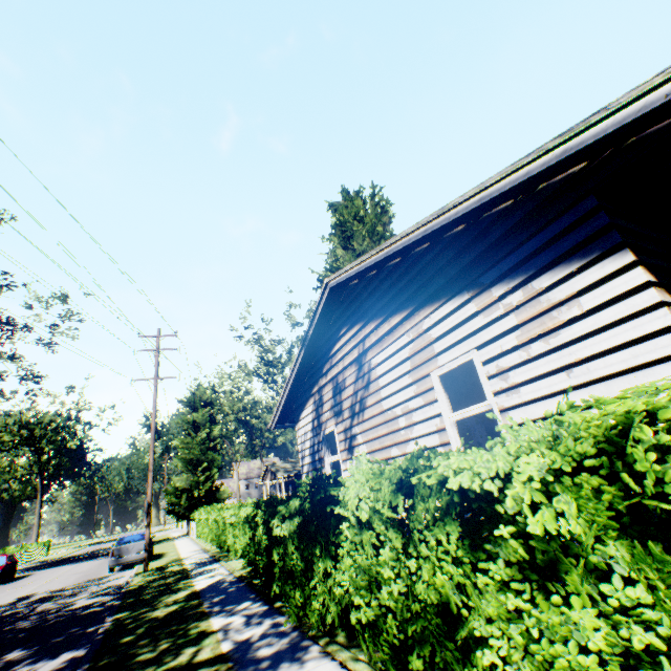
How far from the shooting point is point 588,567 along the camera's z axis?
2.01 metres

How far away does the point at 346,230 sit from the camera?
21.0 meters

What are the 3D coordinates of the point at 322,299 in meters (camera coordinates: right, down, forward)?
(-0.34, -0.93, 8.67)

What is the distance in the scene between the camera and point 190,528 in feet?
109

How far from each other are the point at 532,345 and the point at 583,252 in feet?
3.85

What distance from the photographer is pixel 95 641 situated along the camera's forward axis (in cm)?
672

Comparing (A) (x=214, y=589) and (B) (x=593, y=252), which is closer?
(B) (x=593, y=252)

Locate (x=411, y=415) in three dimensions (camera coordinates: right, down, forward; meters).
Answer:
(1.39, 1.47, 6.15)

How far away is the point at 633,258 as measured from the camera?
10.7 ft

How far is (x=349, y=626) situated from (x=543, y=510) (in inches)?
204

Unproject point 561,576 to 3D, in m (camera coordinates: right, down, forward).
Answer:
(1.43, 1.53, 2.13)

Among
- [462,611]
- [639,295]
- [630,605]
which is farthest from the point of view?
[639,295]

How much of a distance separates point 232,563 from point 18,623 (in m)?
6.33

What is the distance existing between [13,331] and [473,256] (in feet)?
103

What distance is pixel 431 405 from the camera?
5.70 meters

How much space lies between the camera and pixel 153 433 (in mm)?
17016

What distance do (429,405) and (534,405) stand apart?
6.13 feet

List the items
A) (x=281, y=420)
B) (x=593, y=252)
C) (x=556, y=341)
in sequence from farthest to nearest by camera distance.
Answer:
(x=281, y=420)
(x=556, y=341)
(x=593, y=252)

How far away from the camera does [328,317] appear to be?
921 cm

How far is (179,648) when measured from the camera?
220 inches

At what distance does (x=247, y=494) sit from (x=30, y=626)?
73.4 meters

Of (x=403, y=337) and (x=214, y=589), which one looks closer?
(x=403, y=337)

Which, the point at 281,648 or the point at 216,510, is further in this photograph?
the point at 216,510
